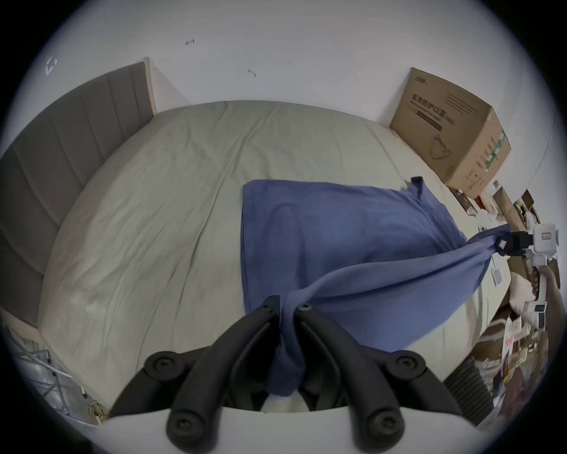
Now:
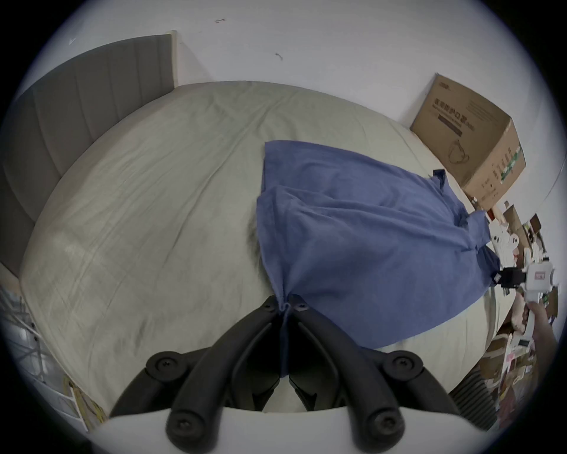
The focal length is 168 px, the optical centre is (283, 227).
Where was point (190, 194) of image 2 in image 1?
[184, 255]
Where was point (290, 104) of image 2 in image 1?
[265, 129]
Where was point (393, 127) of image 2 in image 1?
[370, 131]
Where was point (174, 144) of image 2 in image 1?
[160, 198]
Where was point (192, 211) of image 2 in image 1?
[189, 271]
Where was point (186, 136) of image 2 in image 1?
[170, 188]
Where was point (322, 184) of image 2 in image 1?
[294, 228]
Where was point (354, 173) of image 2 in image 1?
[326, 207]
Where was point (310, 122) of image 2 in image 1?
[284, 151]
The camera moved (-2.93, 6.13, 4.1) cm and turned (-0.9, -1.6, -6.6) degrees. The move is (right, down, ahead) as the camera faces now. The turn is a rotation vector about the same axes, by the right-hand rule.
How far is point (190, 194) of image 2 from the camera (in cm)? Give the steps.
Match in image 1: (184, 255)
Lens distortion: too large to triangulate
Estimated depth: about 18.4 cm
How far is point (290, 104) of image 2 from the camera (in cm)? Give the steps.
Match in image 1: (265, 129)
Lens distortion: too large to triangulate
Estimated depth: about 44.4 cm
